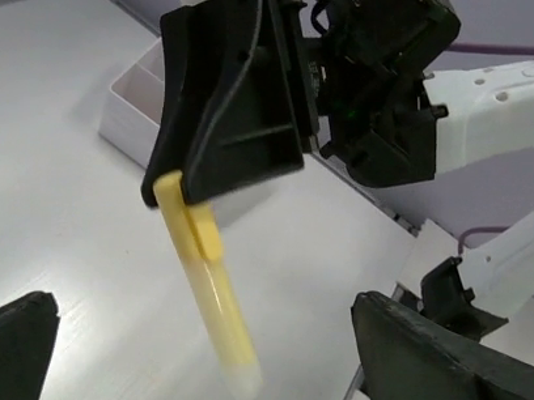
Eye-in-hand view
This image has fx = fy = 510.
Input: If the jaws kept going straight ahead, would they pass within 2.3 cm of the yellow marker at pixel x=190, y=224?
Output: Nope.
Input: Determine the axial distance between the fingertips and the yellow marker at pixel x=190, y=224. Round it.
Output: 3 in.
